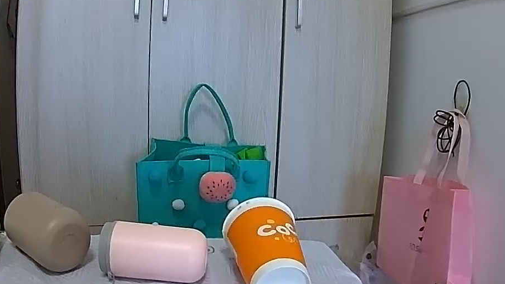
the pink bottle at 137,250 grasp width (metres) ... 0.058
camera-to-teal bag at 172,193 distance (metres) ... 0.897
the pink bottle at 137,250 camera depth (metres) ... 0.424
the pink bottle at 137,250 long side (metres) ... 0.116
